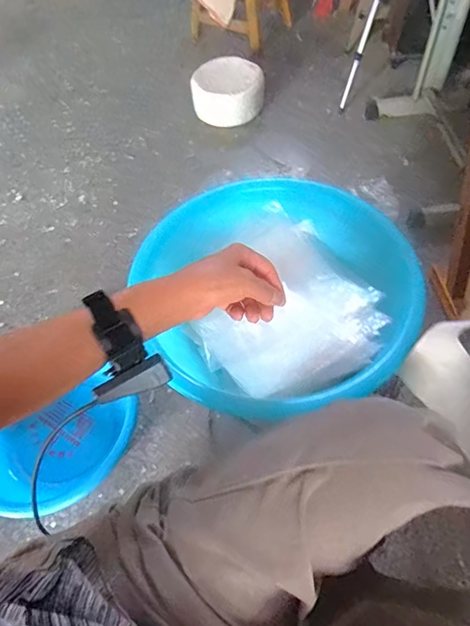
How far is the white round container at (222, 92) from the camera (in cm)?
139.8
